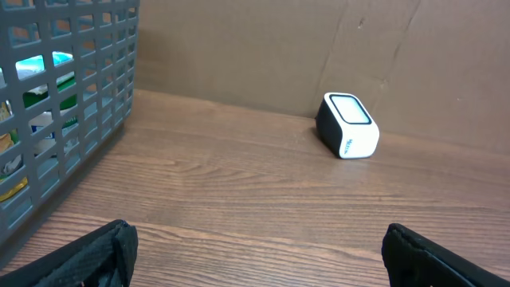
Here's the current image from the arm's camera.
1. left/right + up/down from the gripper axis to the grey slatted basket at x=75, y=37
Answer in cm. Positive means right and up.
(-16.2, 5.7)
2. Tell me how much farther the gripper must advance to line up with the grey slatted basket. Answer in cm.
17.8
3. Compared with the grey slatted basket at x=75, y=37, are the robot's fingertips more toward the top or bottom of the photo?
bottom
